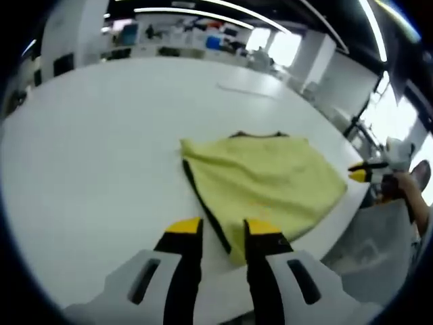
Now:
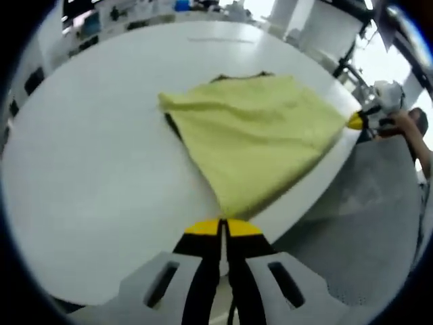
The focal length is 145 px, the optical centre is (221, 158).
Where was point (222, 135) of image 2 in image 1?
[234, 194]
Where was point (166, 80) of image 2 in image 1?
[189, 125]
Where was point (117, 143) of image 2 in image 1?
[132, 175]
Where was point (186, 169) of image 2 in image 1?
hidden
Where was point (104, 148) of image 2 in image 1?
[118, 175]
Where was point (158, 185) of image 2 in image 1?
hidden
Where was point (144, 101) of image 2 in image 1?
[165, 141]
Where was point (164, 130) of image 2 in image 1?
[180, 177]
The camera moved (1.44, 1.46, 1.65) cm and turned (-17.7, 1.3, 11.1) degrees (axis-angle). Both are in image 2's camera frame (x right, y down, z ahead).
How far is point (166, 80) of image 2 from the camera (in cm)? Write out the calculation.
Same point in image 1: (189, 125)
Lens distortion: too large to triangulate
Estimated depth ≈ 23.7 cm
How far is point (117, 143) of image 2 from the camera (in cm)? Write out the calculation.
Same point in image 1: (132, 175)
Lens distortion: too large to triangulate
Estimated depth ≈ 16.0 cm
